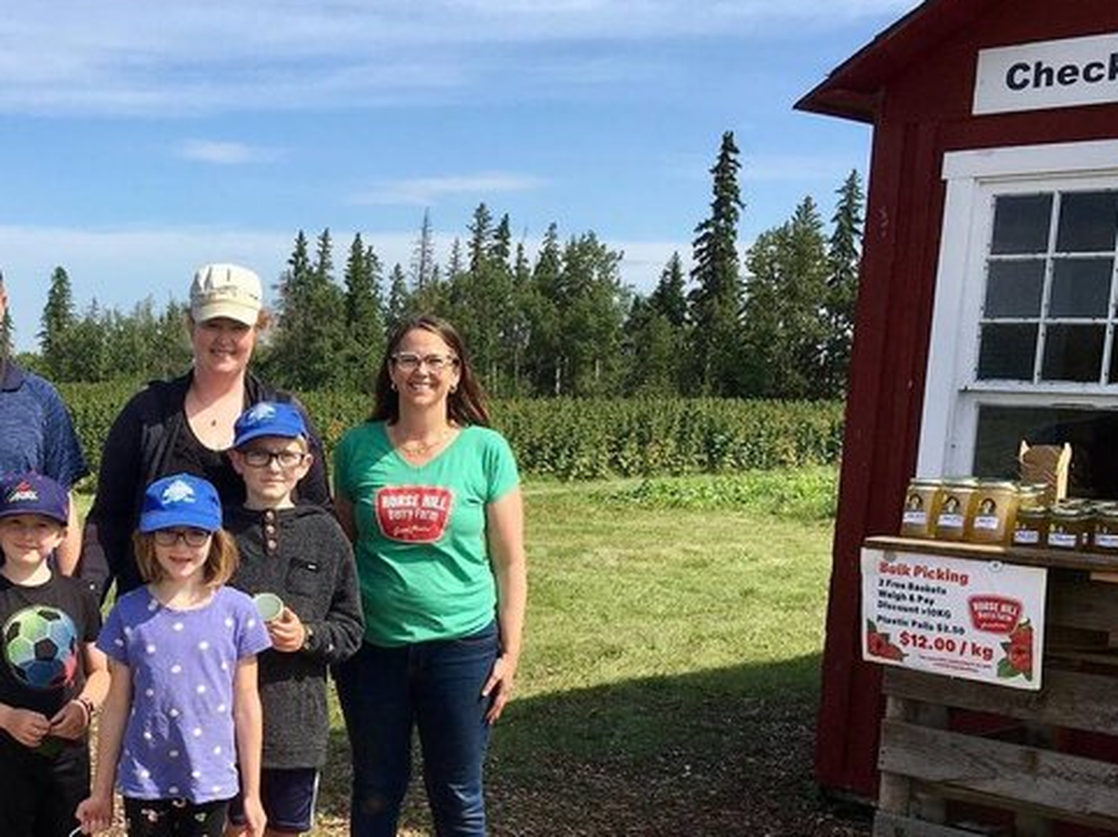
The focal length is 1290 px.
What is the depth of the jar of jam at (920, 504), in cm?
454.3
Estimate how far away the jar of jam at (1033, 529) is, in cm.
421.5
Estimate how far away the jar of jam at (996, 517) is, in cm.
430.5
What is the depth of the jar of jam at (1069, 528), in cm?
412.1
